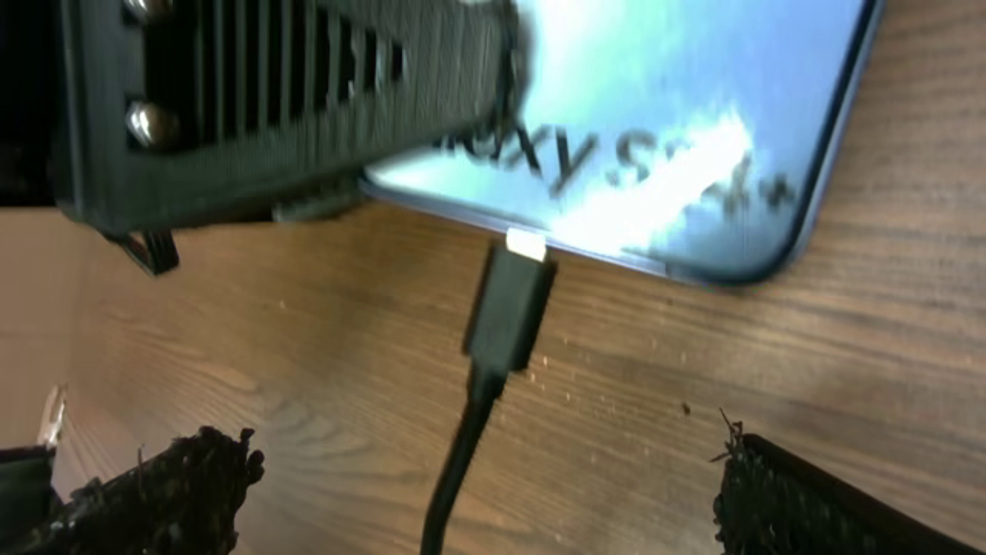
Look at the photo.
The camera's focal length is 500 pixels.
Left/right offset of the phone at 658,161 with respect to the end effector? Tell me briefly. Maybe 2.5 cm to the right.
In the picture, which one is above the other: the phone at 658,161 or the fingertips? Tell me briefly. In the picture, the phone at 658,161 is above the fingertips.
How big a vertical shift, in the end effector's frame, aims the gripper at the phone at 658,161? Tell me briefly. Move 5.6 cm up.
